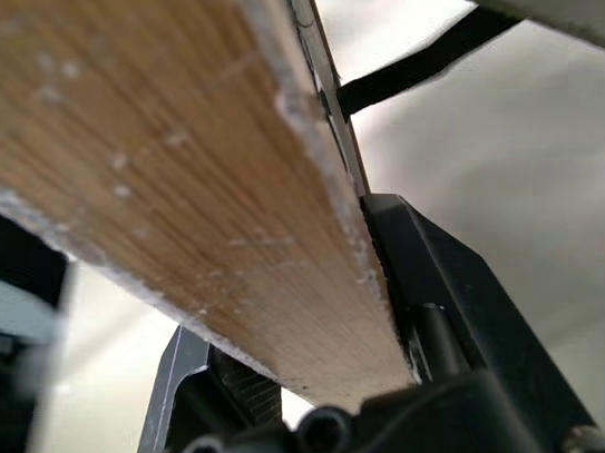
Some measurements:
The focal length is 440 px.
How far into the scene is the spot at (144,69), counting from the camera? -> 4.1 cm.
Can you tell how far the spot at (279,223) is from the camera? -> Estimated at 6.1 cm.
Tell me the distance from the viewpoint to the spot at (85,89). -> About 4.2 cm from the camera.
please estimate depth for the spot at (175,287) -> Depth: 6.6 cm.
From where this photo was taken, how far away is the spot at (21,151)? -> Somewhere near 4.6 cm.
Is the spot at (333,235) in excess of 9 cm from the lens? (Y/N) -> N
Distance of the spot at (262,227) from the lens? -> 6.1 cm or so.
